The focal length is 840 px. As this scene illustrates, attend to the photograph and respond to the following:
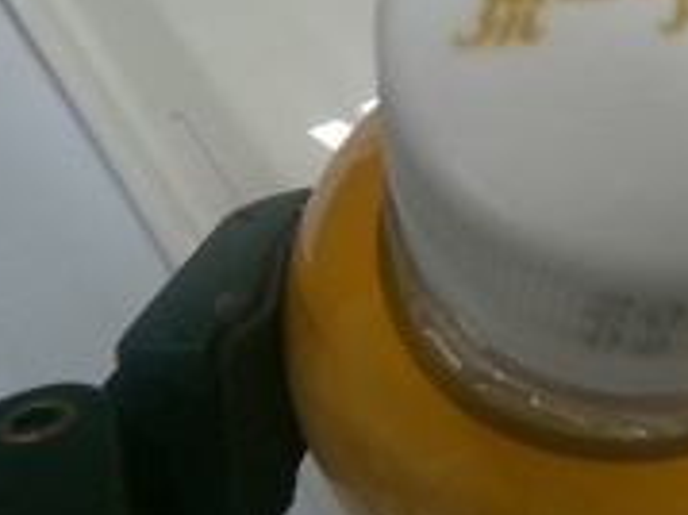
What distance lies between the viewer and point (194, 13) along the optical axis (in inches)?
10.03

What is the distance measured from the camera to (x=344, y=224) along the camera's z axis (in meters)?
0.081

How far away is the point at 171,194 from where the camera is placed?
23.5 cm

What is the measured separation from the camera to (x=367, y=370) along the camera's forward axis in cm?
7.5

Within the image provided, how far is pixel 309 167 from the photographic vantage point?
232mm

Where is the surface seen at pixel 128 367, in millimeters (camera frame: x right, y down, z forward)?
(-17, 9, 73)

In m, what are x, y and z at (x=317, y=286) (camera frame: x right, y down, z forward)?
(-0.002, 0.003, 0.080)

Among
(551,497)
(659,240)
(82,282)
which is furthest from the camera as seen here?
(82,282)

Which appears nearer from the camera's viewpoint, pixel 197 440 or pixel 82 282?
pixel 197 440

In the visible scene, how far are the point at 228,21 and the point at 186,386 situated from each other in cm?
19.7

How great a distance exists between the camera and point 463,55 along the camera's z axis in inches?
1.89

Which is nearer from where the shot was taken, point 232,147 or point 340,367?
point 340,367

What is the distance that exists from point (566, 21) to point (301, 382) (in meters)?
0.047

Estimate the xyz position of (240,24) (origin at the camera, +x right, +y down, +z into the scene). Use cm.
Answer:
(-2.9, -6.8, 25.1)

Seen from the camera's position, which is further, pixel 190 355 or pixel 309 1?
pixel 309 1

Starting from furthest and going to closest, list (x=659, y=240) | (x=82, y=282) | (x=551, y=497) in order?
(x=82, y=282) > (x=551, y=497) > (x=659, y=240)

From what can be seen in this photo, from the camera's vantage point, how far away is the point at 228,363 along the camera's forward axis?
2.90 inches

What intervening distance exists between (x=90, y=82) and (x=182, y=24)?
0.031 m

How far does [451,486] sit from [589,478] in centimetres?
1.2

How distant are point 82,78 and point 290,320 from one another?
187 millimetres

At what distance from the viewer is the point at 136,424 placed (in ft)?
0.242

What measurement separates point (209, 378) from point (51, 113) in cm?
20.2

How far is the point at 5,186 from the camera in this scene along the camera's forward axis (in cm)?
25.0
